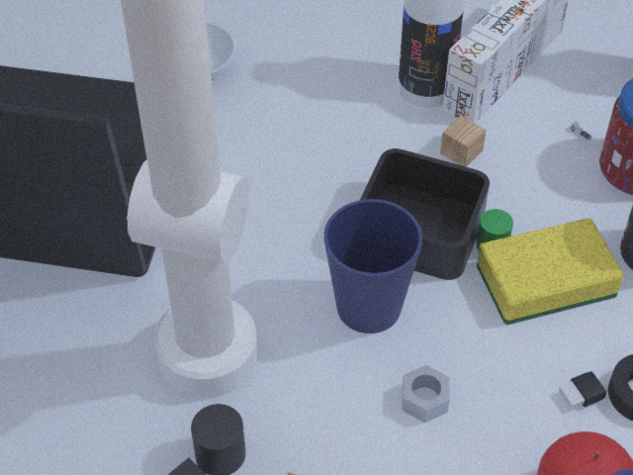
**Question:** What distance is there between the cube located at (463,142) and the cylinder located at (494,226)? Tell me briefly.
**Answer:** Close to 111 millimetres.

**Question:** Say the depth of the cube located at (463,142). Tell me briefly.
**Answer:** Somewhere near 1171 millimetres.

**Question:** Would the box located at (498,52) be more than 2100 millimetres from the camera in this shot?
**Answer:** no

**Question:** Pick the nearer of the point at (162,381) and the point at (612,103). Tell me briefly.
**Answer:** Looks like the point at (162,381).

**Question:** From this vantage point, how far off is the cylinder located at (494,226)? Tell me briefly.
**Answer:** 1099 millimetres or so.

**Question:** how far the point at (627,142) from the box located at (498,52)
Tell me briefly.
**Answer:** approx 157 millimetres

